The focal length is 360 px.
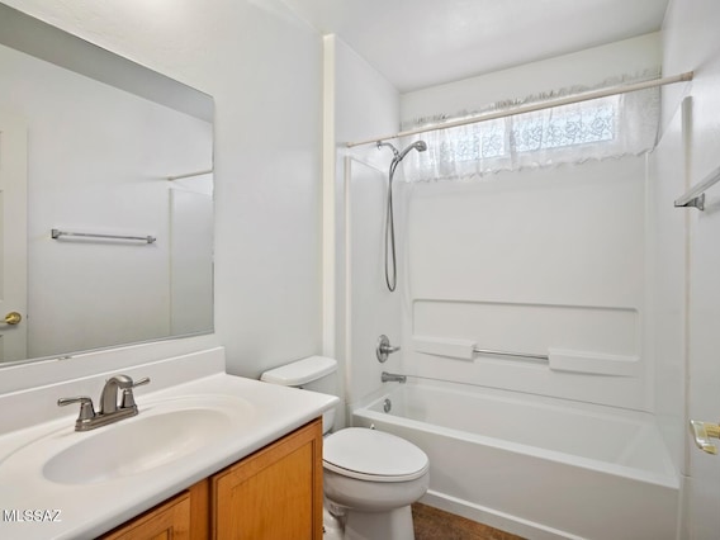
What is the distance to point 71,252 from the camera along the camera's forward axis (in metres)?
1.04

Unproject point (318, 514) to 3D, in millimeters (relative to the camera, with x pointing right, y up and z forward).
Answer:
(-124, -734, 1098)

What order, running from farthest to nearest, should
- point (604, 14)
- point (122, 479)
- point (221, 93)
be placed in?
point (604, 14), point (221, 93), point (122, 479)

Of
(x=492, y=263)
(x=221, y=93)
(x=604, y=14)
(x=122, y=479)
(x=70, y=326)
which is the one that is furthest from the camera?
(x=492, y=263)

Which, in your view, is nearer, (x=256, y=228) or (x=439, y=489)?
(x=256, y=228)

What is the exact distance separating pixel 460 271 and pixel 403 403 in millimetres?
1028

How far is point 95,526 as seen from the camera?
566 mm

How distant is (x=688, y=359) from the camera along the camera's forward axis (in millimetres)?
1370

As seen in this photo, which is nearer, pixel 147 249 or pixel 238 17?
pixel 147 249

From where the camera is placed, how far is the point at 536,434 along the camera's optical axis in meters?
2.26

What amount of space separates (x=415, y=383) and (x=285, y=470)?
1838mm

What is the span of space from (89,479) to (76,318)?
438mm

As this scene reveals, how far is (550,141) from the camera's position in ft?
7.07

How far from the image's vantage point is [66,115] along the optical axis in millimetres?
1032

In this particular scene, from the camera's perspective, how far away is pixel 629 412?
208cm

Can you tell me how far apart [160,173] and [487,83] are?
7.20 feet

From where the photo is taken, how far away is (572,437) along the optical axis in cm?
218

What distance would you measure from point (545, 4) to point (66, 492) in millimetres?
2515

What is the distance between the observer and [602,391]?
7.07 ft

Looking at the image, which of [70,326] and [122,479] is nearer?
[122,479]

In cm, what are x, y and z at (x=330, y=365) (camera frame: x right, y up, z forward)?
(-15, -48, 182)

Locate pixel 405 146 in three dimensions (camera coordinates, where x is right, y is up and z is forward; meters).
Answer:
(0.33, 0.91, 2.69)

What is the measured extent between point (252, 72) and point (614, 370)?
8.12 feet
